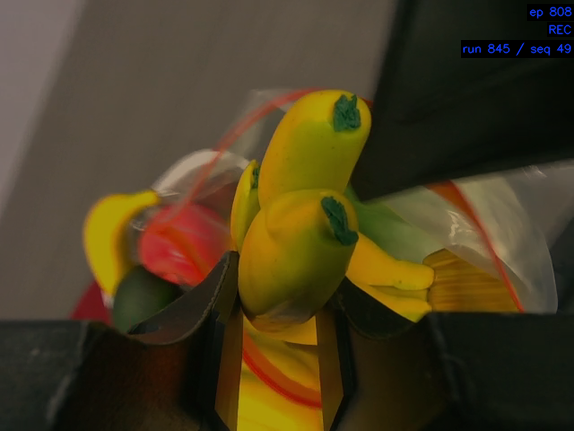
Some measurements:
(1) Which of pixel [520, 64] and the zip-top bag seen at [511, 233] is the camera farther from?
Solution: The zip-top bag seen at [511, 233].
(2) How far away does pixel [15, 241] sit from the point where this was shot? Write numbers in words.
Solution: Fifty-nine centimetres.
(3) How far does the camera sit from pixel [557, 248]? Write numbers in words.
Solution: Thirty-two centimetres.
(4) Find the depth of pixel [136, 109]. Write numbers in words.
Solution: Fifty centimetres.
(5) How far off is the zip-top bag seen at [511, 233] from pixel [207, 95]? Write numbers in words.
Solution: Thirty-eight centimetres.
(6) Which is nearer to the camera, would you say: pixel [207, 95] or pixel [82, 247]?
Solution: Pixel [207, 95].
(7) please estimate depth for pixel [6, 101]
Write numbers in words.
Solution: Fifty-four centimetres.
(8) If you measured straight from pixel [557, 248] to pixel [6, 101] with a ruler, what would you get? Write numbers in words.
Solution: Seventy-five centimetres.
